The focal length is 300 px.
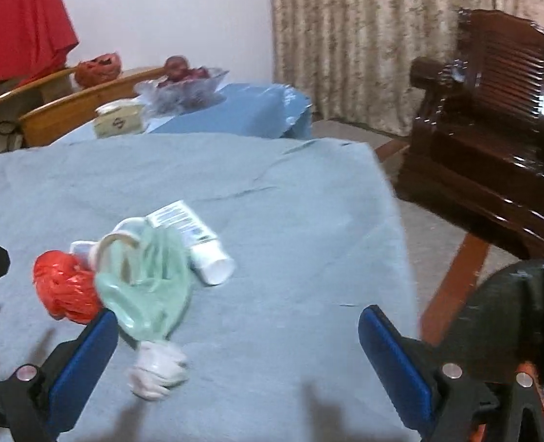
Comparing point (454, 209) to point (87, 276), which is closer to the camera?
point (87, 276)

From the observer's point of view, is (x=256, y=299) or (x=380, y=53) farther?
(x=380, y=53)

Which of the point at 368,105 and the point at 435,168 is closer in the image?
the point at 435,168

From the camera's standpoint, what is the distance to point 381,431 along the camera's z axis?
123mm

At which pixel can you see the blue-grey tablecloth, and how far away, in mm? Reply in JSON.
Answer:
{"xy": [286, 208], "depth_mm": 327}

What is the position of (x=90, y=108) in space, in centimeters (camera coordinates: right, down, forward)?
(-82.1, -52.6, 112.3)

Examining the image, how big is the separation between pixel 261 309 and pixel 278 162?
0.25m

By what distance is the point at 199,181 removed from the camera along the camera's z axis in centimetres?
38.9

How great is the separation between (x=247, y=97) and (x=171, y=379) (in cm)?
81.0

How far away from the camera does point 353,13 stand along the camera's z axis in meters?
1.71

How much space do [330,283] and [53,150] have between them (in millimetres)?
697

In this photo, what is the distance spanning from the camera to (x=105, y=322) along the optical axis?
0.300 feet

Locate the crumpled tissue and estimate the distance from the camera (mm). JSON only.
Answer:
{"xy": [157, 371], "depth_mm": 154}

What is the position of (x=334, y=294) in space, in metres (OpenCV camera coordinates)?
(0.049, 0.056, 0.222)

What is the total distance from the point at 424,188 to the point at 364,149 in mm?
881

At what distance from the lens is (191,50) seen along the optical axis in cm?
178.6

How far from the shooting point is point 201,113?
2.318ft

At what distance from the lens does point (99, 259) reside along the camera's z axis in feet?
0.68

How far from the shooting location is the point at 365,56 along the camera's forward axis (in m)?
1.84
